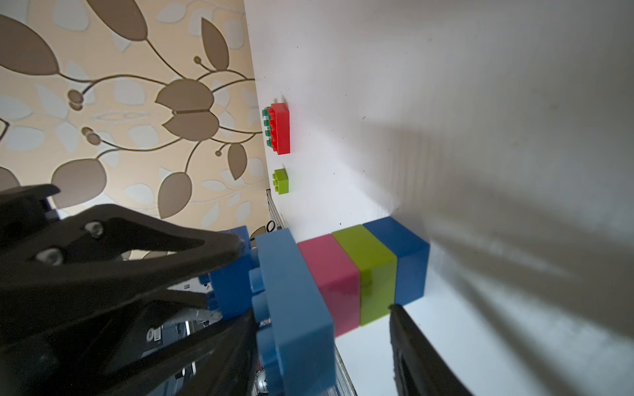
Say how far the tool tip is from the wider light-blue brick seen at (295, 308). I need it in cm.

Around 2.9 cm

